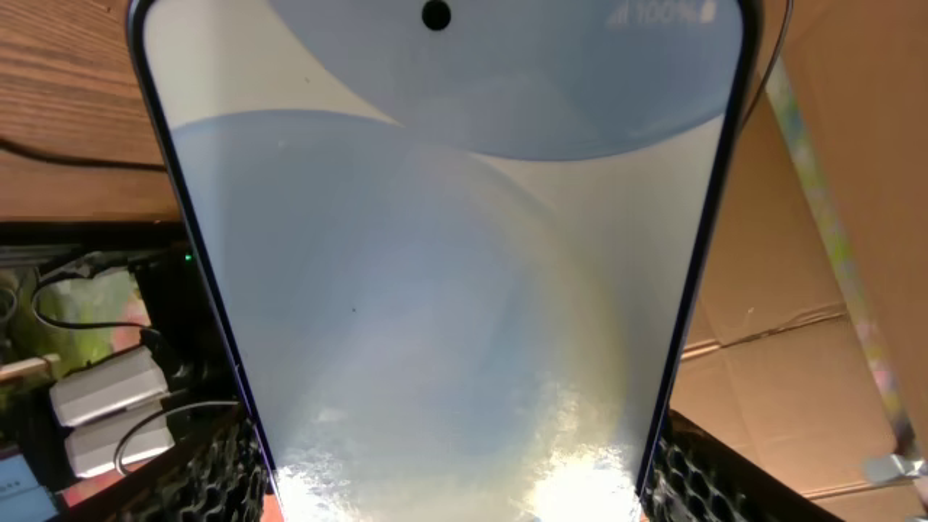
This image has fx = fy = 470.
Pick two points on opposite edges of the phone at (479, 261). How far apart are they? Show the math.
True size ~ 7.5 cm
Endpoints: (199, 261), (702, 261)
Size in the image = 702 - 199 = 503 px
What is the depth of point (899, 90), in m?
0.525
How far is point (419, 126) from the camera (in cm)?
6.1
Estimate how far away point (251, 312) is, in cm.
7.5
